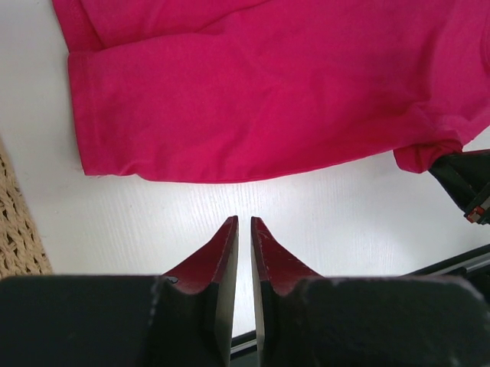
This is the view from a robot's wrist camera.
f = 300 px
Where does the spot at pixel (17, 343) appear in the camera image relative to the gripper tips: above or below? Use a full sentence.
The spot at pixel (17, 343) appears below the gripper tips in the camera image.
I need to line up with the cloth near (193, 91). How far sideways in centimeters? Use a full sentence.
In the left-right direction, the cloth near (193, 91) is displaced from the claw by 3.8 cm left.
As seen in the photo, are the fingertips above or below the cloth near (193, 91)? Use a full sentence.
In the photo, the fingertips are below the cloth near (193, 91).
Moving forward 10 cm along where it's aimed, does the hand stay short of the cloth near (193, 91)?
Yes
